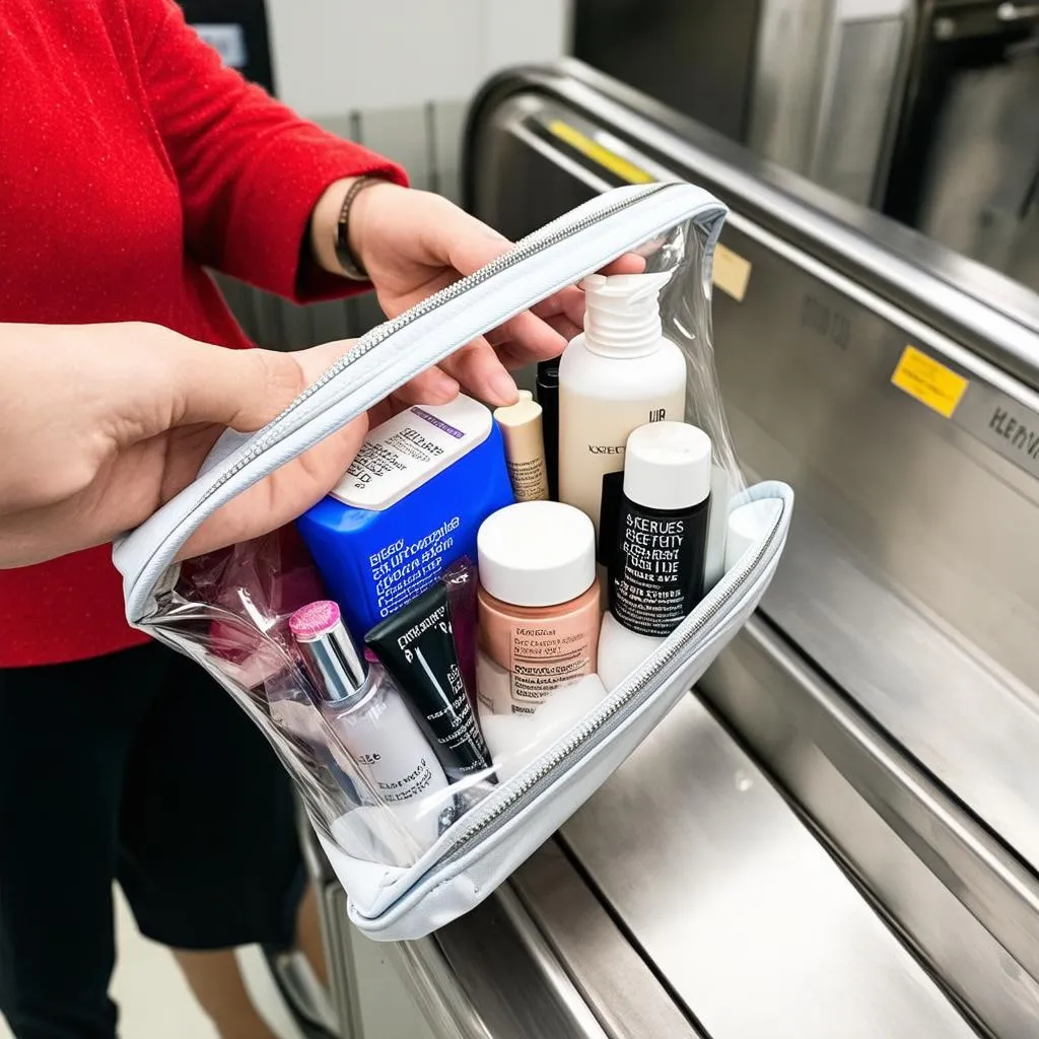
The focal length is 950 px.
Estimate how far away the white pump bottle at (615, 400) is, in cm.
37.1
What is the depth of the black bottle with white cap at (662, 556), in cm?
37.8
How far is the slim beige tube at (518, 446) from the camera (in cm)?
39.6
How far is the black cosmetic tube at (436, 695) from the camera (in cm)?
36.3
